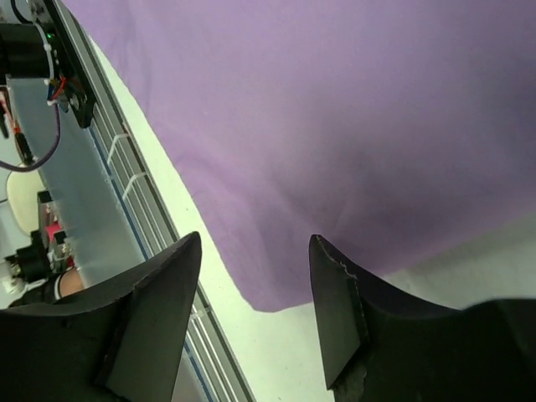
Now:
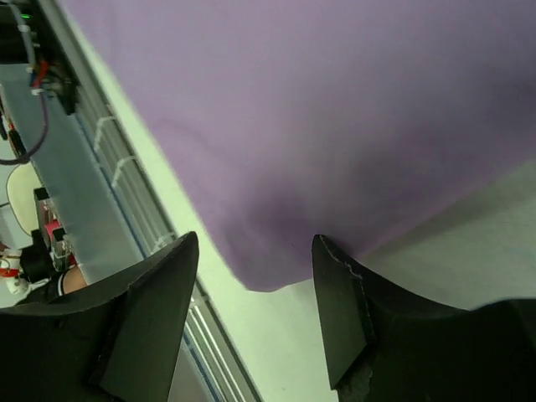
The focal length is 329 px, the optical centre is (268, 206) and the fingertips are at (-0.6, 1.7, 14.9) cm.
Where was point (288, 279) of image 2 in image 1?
[290, 301]
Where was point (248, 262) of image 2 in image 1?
[252, 280]
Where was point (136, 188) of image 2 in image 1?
[146, 202]
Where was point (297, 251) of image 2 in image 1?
[301, 277]
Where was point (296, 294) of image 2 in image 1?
[298, 314]
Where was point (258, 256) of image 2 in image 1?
[262, 275]
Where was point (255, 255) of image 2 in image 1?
[259, 273]
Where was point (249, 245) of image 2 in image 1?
[254, 262]
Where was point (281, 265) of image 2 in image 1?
[284, 286]
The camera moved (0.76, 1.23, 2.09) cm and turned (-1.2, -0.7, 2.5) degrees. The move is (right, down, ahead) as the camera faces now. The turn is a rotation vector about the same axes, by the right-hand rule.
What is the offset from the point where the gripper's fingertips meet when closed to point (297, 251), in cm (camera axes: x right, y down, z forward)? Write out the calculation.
Same point in image 1: (301, 277)
Lens distortion: small
Corrected for the turn = (301, 277) rotated by (1.2, 0.7, -2.5) degrees = (308, 268)
Parallax in y = 268 - 251 = 17 px
Pixels from centre = 268 - 206 = 62 px
Depth = (focal length × move down - pixels from centre × move ahead) / parallax = (329 × 1.23 - 62 × 2.09) / 17 = (404.67 - 129.58) / 17 = 275.09 / 17 = 16.2 cm
Right of the camera = (x - centre x) × depth / focal length = (297 - 268) × 16.2 / 329 = 1.4 cm
Down from the camera = (y - centre y) × depth / focal length = (251 - 206) × 16.2 / 329 = 2.2 cm
From the fingertips = (right, down, depth) - fingertips = (1.4, 2.2, 16.2) - (-0.6, 1.7, 14.9) = (2.0, 0.5, 1.3) cm
If I closed now, would that point be between the fingertips? maybe
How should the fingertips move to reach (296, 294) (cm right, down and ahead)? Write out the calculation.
Same point in image 1: (298, 314)
Lens distortion: small
Corrected for the turn = (298, 314) rotated by (1.2, 0.7, -2.5) degrees = (306, 305)
Parallax in y = 305 - 294 = 11 px
Pixels from centre = 305 - 206 = 99 px
Depth = (focal length × move down - pixels from centre × move ahead) / parallax = (329 × 1.23 - 99 × 2.09) / 11 = (404.67 - 206.91) / 11 = 197.76 / 11 = 18.0 cm
Right of the camera = (x - centre x) × depth / focal length = (296 - 268) × 18.0 / 329 = 1.5 cm
Down from the camera = (y - centre y) × depth / focal length = (294 - 206) × 18.0 / 329 = 4.8 cm
From the fingertips = (right, down, depth) - fingertips = (1.5, 4.8, 18.0) - (-0.6, 1.7, 14.9) = (2.1, 3.1, 3.1) cm
If I closed now, would that point be between the fingertips? no
